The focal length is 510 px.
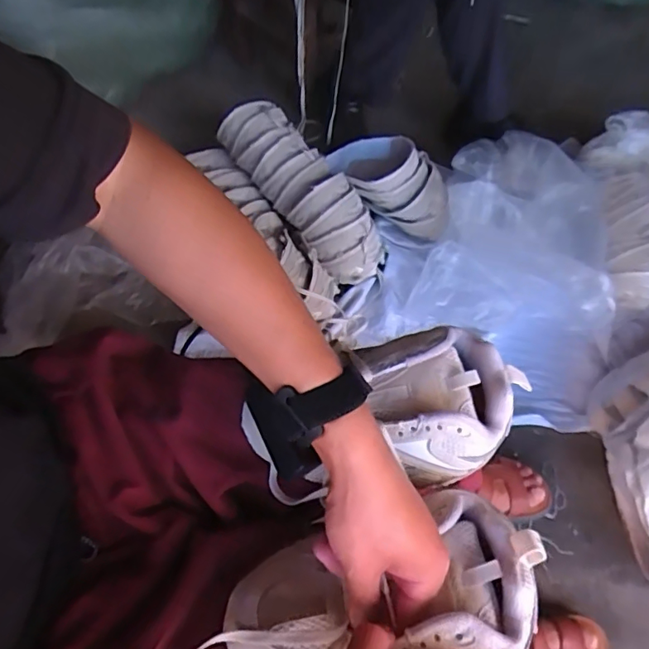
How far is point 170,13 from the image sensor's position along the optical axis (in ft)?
3.46

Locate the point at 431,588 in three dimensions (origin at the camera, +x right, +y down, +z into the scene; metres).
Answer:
(0.066, 0.164, 0.319)

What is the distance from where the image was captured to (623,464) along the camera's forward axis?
76.5 cm

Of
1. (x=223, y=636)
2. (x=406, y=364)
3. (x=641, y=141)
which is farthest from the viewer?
(x=641, y=141)

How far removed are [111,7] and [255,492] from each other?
95.7cm

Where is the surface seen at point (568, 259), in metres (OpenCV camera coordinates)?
(0.378, -0.101, 0.798)

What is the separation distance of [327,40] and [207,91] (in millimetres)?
372

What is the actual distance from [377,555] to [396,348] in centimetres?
17.7

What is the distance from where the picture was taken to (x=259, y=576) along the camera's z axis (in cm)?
38.3

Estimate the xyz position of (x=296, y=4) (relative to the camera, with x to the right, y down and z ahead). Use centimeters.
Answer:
(-5.2, -59.6, 95.9)

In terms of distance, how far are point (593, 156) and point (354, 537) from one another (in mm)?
998

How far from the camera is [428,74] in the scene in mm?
1075

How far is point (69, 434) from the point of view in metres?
0.42

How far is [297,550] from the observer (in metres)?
0.40

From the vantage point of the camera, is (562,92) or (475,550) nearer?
(475,550)

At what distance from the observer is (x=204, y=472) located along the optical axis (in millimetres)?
409

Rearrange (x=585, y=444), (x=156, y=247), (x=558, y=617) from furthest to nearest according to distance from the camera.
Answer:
1. (x=585, y=444)
2. (x=558, y=617)
3. (x=156, y=247)

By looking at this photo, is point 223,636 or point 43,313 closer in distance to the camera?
point 223,636

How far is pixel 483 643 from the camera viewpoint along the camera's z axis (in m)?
0.30

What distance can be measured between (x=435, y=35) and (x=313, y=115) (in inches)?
12.93

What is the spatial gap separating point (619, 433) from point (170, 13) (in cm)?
114.4

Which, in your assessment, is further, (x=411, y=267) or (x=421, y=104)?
(x=421, y=104)

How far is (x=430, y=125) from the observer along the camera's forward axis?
1.20 meters
